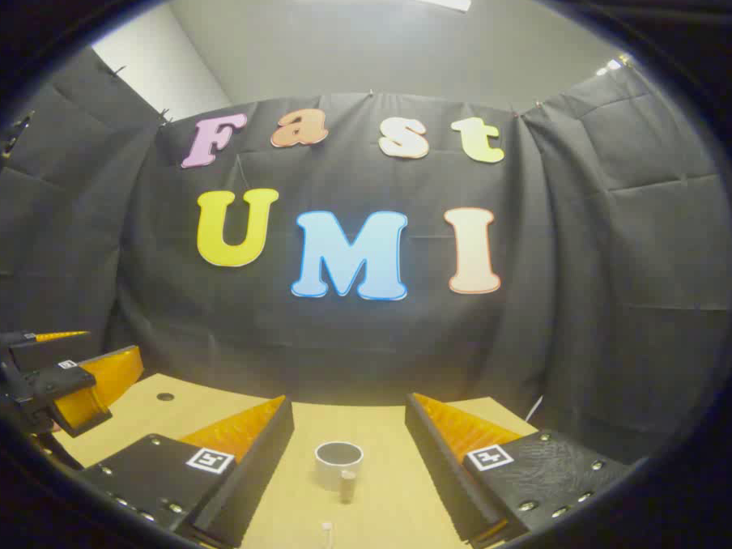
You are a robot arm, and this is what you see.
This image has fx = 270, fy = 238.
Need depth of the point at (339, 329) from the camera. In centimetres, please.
About 75.9 centimetres.

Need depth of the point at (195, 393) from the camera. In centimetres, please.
About 55.6 centimetres.

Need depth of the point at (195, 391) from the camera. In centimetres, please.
About 56.7 centimetres.

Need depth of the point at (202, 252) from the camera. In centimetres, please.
About 78.3 centimetres.

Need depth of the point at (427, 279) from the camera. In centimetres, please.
About 77.9 centimetres.

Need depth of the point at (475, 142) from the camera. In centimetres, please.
About 88.0 centimetres.

